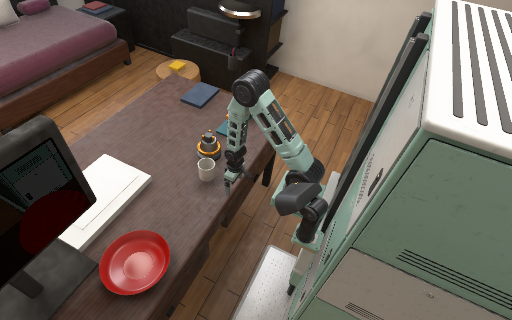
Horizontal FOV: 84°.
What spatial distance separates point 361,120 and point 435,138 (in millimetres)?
2989

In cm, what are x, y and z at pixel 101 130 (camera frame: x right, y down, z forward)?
(-89.3, -17.1, 166.1)

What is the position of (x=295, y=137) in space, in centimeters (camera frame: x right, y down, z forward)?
(13.9, -7.9, 101.0)

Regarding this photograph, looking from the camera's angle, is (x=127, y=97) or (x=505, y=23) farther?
(x=127, y=97)

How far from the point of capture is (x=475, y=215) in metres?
0.399

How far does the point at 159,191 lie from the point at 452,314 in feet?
3.992

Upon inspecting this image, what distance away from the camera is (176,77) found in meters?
2.097

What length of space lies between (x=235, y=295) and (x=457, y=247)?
160.8 centimetres

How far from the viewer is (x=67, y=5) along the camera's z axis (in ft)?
11.888

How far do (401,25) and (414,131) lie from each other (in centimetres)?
299.2

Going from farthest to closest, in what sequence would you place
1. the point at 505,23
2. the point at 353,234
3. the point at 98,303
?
the point at 98,303, the point at 505,23, the point at 353,234

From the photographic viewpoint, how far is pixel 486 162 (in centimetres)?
34.5

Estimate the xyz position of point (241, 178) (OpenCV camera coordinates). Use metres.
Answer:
(-0.072, 0.092, 1.435)

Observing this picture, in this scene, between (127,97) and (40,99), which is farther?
(127,97)

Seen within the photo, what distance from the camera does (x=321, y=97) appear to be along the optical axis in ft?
11.151

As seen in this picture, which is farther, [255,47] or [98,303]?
[255,47]

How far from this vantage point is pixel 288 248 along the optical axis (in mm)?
2066

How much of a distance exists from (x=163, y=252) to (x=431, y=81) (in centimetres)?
111.6

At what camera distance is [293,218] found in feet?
7.346

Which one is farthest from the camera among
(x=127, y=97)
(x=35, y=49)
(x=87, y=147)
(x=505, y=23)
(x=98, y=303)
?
(x=127, y=97)

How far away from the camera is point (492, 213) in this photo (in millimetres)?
386

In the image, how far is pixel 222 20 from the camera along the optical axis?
292.5 cm

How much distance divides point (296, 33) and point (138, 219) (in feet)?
9.270
